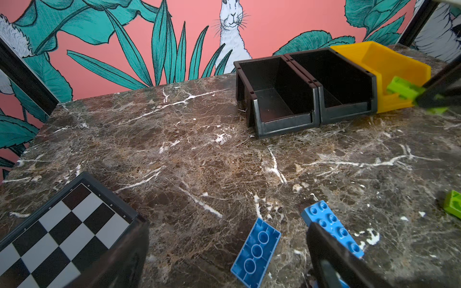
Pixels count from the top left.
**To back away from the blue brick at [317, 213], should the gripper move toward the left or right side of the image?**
Left

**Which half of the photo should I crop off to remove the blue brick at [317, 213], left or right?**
Right

